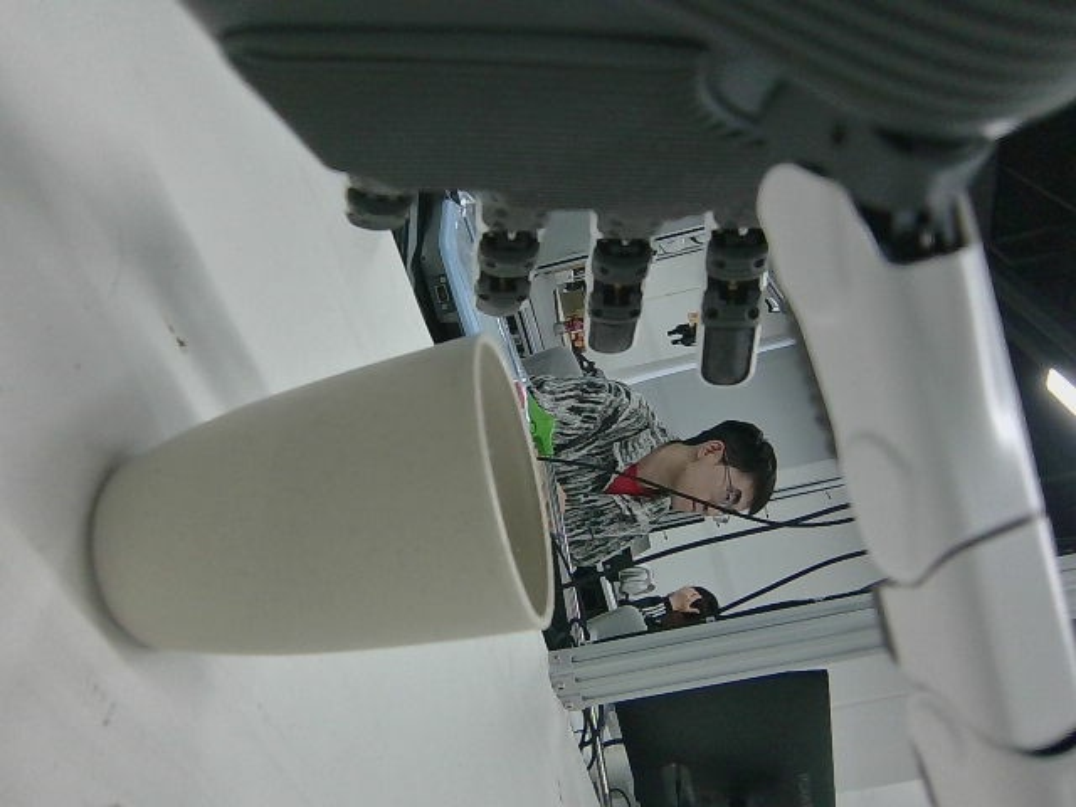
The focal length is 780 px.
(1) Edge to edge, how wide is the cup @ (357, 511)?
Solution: Around 6.4 cm, I'd say.
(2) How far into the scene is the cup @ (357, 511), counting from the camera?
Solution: Close to 17.0 cm.
